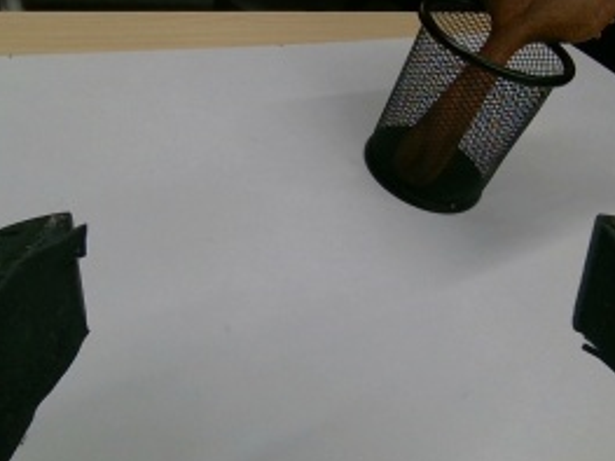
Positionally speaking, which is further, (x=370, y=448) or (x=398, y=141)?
(x=398, y=141)

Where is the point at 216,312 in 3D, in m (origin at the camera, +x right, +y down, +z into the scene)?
(-0.041, 0.037, 0.226)

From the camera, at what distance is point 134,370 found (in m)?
0.197

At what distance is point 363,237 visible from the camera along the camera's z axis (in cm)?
28.6

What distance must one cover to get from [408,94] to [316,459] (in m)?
0.198

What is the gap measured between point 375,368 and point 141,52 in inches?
10.75

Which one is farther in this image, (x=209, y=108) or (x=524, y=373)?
(x=209, y=108)

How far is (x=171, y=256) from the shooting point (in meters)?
0.240

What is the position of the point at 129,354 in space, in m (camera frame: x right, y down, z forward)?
(-0.071, 0.050, 0.202)

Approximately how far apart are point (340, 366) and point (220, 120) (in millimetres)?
180

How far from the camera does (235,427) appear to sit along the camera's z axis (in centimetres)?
19.3

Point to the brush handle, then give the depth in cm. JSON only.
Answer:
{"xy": [452, 108], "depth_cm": 27.2}

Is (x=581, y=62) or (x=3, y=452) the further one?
(x=581, y=62)

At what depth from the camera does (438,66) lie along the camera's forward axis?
10.47 inches

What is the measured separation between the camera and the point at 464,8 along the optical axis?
0.307 metres

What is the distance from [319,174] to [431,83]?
0.277 ft

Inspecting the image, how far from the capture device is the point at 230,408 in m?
0.198

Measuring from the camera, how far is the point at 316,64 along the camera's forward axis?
1.349 feet
